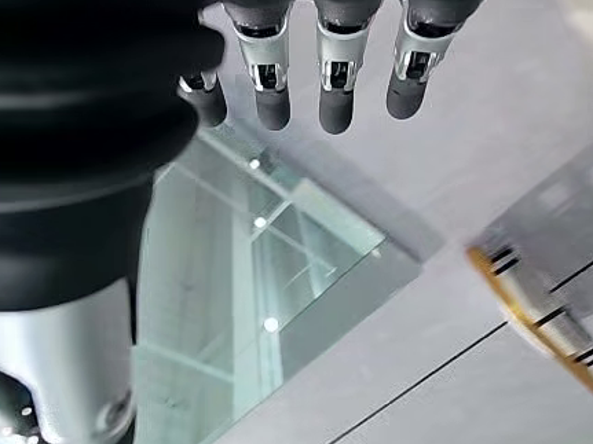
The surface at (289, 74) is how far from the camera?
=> 450 mm.
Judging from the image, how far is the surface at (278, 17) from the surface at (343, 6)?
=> 23 mm.
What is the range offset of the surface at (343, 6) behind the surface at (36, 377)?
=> 56 mm.
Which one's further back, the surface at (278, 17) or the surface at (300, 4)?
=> The surface at (300, 4).
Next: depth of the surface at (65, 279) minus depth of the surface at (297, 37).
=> -356 mm.
